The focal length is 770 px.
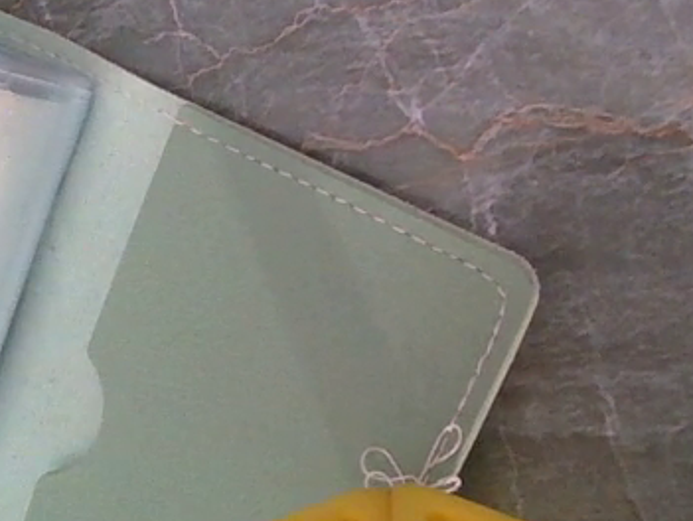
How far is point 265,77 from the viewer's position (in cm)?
11.7

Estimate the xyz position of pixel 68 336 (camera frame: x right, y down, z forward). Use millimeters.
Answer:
(-45, 12, 127)

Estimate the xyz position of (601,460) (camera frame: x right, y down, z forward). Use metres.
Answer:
(0.036, 0.028, 0.107)

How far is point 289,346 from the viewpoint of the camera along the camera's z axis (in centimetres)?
11.6

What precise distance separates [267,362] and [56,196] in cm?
4.3

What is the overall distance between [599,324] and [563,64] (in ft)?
0.119

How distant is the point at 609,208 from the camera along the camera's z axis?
104mm

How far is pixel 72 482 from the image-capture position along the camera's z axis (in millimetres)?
129

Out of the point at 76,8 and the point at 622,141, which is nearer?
the point at 622,141

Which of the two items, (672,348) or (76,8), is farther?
(76,8)

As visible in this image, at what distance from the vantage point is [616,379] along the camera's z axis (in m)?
0.105

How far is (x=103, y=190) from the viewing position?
0.405 ft

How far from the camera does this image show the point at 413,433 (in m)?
0.112

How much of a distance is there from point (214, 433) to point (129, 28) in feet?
0.213

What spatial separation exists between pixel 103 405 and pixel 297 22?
0.222 ft

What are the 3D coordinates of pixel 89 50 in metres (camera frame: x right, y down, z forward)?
(-0.041, -0.034, 0.126)

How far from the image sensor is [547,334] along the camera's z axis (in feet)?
0.353

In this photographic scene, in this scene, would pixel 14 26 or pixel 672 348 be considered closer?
pixel 672 348

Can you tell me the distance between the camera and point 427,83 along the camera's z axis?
0.110 m

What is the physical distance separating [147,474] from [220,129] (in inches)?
2.19
